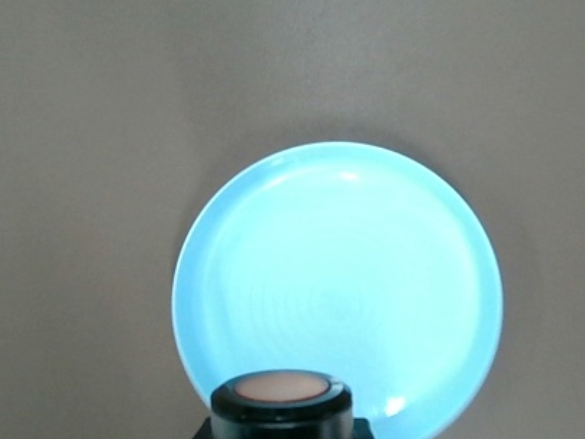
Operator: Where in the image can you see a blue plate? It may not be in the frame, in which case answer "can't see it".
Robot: 338,289
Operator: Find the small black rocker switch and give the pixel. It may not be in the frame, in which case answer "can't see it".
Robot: can't see it
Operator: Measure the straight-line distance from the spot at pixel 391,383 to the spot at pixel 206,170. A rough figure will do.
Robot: 0.17 metres
